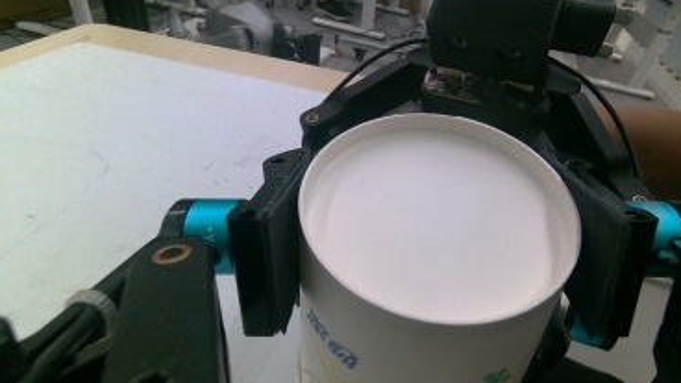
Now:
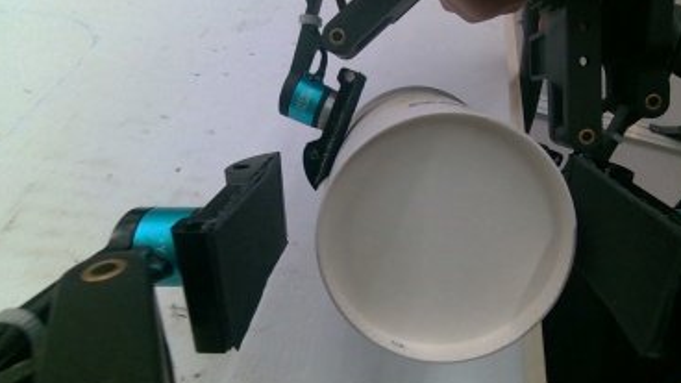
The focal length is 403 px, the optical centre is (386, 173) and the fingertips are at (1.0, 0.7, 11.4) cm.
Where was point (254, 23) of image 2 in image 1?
[256, 158]
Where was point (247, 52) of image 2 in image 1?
[246, 185]
